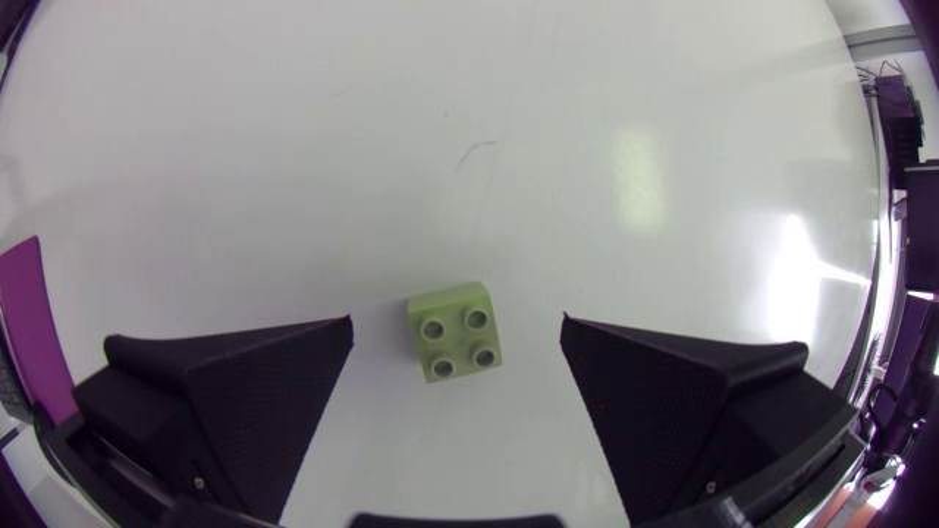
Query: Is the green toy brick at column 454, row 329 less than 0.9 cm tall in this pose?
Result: no
